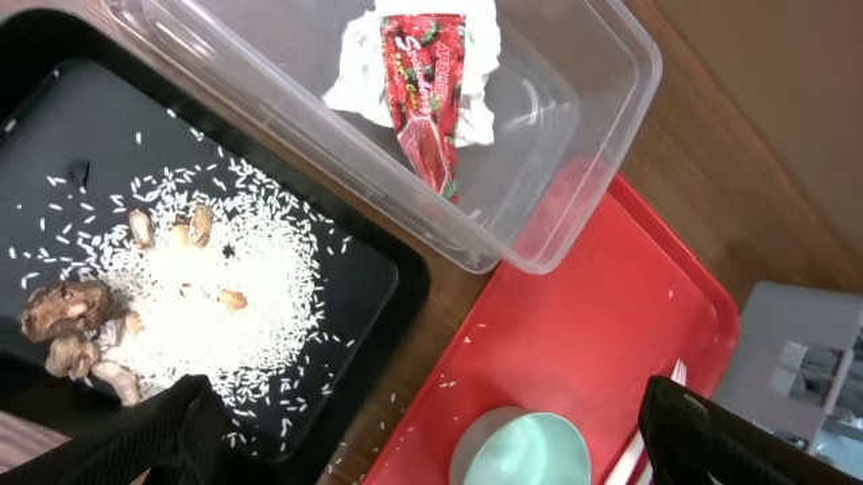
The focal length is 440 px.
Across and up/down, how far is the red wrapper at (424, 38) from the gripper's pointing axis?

0.5 centimetres to the left, then 6.7 centimetres up.

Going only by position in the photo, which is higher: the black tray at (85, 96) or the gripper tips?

The black tray at (85, 96).

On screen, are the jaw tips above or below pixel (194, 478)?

Above.

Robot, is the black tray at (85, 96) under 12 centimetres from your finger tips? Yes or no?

No.

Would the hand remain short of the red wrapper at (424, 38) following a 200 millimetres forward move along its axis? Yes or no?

Yes.

